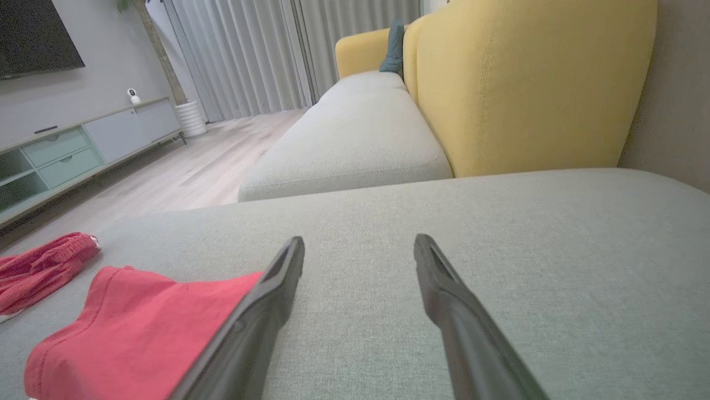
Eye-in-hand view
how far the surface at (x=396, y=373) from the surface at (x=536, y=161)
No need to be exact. Somewhere around 53 centimeters.
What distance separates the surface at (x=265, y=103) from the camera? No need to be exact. Approximately 374 centimeters.
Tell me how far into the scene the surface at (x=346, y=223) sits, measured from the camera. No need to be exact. It's 38 centimeters away.
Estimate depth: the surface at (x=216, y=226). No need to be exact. The depth is 45 centimeters.
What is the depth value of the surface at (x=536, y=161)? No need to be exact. It's 54 centimeters away.
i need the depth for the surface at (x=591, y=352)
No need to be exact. Roughly 19 centimeters.
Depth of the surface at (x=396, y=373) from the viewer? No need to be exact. 21 centimeters, roughly.
